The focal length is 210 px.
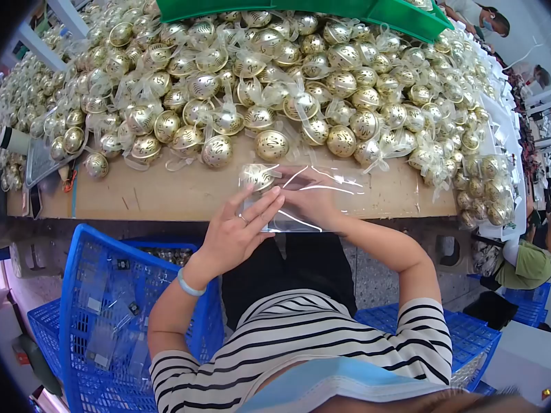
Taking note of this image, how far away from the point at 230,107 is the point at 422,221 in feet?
4.349

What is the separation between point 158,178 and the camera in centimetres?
36.3

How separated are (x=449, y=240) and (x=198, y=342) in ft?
5.963

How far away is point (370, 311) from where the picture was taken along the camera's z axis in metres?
1.119

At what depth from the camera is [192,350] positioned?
0.540 m

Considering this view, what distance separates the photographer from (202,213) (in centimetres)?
37.1

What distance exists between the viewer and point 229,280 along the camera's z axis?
0.529 metres

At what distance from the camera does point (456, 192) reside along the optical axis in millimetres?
422

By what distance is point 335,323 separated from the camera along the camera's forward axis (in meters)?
0.257

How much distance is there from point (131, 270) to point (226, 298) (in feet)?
1.676

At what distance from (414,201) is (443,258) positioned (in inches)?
53.18

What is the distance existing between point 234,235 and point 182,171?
0.173 m

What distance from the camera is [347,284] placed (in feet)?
1.806

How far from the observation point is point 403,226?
1.226 meters

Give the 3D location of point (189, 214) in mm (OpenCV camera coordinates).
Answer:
(-159, 14, 369)

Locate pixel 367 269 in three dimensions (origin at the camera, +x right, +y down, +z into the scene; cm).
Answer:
(56.4, 39.2, 117.9)

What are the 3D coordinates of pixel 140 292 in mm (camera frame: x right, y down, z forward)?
(-570, 354, 694)
